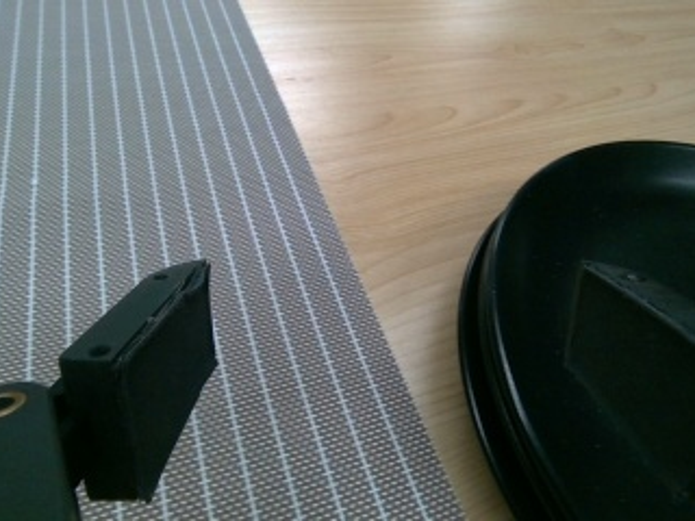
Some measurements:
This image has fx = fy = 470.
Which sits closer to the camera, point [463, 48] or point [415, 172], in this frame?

point [415, 172]

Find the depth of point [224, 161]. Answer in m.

0.238 m

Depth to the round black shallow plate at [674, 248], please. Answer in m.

0.213 m

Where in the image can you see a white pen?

not found

